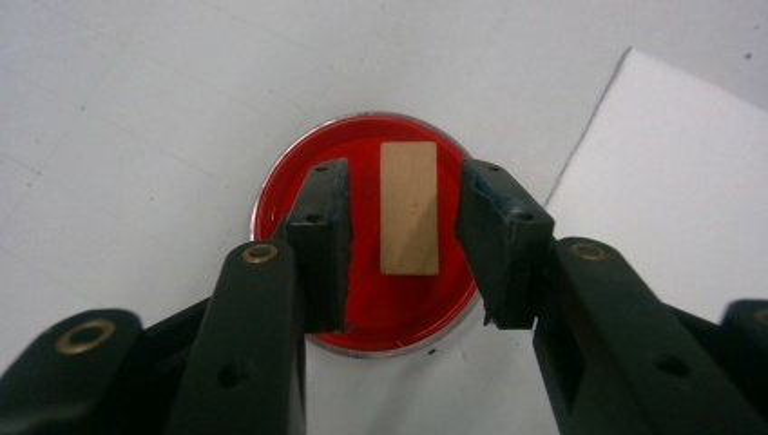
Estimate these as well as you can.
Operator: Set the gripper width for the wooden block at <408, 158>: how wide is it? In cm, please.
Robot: 1.4cm
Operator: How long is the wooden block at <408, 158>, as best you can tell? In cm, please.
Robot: 3.3cm
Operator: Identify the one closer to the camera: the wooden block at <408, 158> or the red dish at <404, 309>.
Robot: The wooden block
